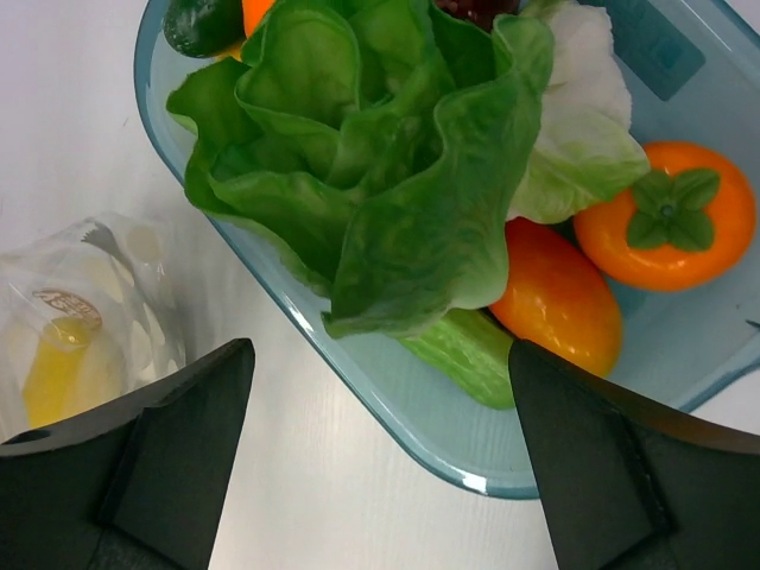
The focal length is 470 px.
hmm, the cucumber at pixel <202, 29>... left of my hand or right?
Left

Robot self-check: advance 0.1m in gripper direction; still short of the cucumber at pixel <202, 29>?
Yep

Does the TCP fall short of the round orange toy fruit at pixel <677, 230> after 0.19m along its heading?
Nope

